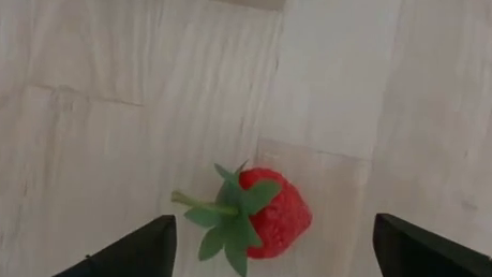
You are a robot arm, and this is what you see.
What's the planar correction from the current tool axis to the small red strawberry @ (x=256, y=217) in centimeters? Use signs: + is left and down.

(0.5, -0.1)

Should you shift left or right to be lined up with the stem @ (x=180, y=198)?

left

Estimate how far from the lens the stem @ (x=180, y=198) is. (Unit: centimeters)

13.5

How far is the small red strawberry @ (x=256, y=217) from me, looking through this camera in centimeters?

11.3

